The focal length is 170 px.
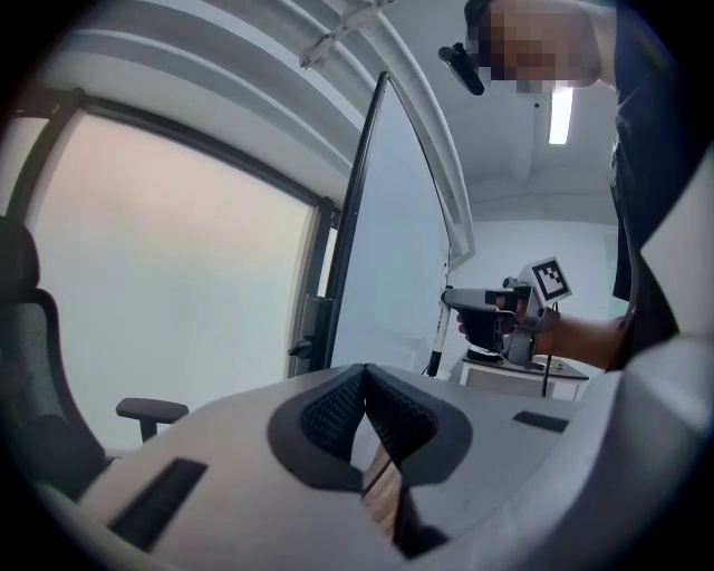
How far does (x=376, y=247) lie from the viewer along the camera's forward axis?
10.91 inches

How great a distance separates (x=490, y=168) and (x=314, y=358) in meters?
3.166

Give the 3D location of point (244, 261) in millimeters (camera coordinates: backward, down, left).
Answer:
(-791, -116, 614)

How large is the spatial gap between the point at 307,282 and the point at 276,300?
22.0cm

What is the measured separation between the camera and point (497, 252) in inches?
75.06

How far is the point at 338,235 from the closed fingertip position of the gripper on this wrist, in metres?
0.165

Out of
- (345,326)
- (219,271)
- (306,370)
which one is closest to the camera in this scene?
(306,370)

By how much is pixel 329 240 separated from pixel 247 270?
58.3cm

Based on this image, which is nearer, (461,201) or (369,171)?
(369,171)

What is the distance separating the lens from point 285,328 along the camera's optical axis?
0.991 meters

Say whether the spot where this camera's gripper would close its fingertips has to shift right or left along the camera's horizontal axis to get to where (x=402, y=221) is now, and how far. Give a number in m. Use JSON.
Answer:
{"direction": "right", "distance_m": 0.088}

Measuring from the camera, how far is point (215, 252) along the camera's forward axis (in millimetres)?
672

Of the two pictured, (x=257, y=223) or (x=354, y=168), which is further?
(x=257, y=223)

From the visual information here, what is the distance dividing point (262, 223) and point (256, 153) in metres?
0.390

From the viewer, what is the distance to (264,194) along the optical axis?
834 mm

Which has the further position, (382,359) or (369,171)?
(382,359)

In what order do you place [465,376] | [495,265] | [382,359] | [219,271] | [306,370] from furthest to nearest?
[495,265] > [465,376] > [219,271] > [382,359] > [306,370]

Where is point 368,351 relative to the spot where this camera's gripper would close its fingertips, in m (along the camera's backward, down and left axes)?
(-0.176, 0.069, -0.007)

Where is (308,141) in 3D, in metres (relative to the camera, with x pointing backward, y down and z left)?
(-0.662, -0.701, 0.254)

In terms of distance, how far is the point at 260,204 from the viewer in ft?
2.700

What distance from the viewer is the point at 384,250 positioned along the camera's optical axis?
0.990ft

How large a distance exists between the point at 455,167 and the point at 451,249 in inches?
54.99

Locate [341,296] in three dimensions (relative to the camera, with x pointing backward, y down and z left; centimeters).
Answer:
(-21.4, 1.6, 2.3)

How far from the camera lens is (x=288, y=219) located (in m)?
0.971

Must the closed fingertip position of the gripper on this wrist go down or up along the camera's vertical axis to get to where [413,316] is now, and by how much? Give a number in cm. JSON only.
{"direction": "down", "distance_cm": 4.9}

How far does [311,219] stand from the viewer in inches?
43.06

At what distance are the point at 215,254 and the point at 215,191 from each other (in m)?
0.328
